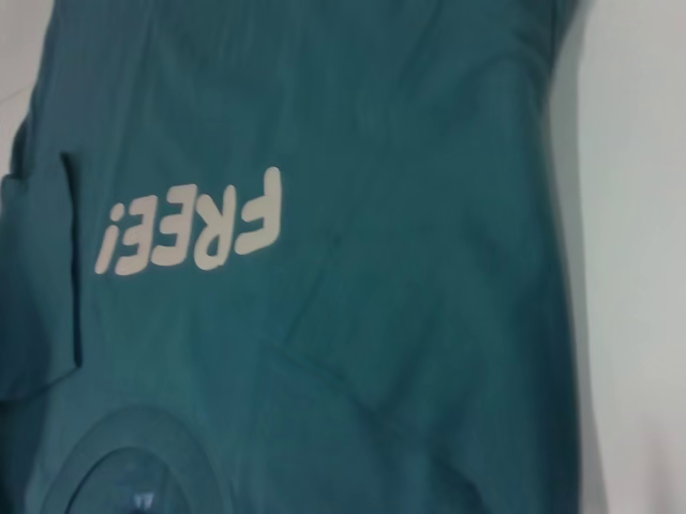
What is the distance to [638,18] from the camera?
26.2 centimetres

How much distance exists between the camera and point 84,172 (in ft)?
1.699

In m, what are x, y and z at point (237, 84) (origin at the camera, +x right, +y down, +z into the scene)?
(-0.072, -0.114, 0.420)

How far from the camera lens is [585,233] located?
252mm

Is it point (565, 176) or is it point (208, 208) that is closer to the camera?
point (565, 176)

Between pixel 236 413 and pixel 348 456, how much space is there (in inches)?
3.08

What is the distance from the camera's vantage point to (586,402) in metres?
0.237

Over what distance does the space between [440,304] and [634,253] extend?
78 millimetres

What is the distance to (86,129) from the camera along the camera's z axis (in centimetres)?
53.6

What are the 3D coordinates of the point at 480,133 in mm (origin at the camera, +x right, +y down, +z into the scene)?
(58, -56, 286)

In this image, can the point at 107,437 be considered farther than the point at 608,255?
Yes

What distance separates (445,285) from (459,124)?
0.075m

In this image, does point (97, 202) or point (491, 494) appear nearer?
point (491, 494)

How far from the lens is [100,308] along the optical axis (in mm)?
448

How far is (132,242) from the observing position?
0.445 meters

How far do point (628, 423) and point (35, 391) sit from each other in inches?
15.82

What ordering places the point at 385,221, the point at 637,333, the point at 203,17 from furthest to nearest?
the point at 203,17 > the point at 385,221 > the point at 637,333

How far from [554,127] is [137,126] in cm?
32.5

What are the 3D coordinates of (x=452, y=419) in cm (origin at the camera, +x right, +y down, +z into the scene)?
(4.1, 6.3, 25.8)

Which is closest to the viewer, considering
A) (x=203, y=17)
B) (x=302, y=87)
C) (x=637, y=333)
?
(x=637, y=333)

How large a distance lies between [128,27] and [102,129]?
0.091 meters

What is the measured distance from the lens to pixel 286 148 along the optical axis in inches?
14.62

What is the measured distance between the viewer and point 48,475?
1.410 feet
